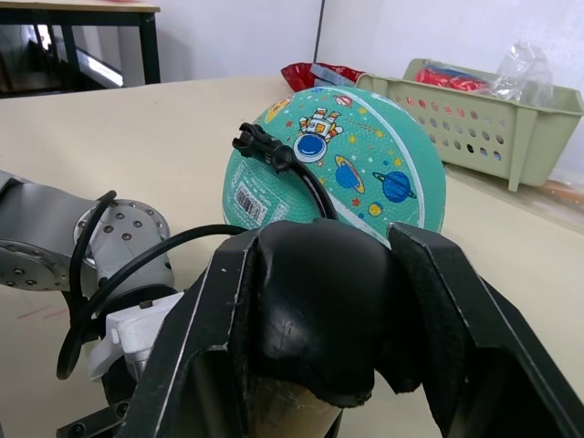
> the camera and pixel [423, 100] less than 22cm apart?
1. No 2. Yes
1.
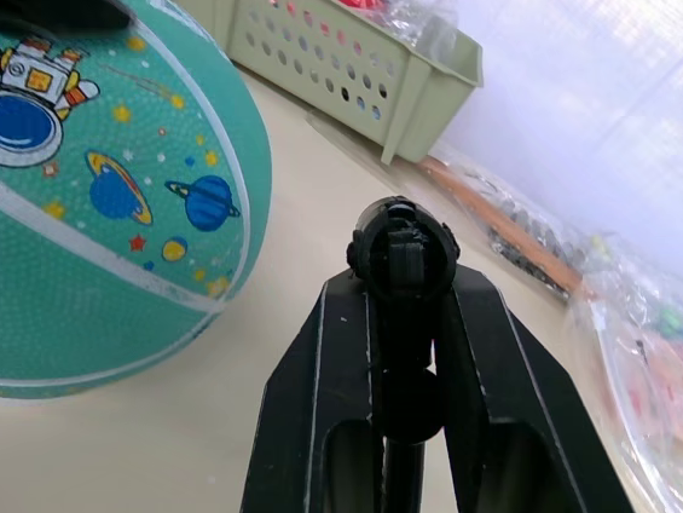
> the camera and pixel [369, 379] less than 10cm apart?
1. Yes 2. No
1.
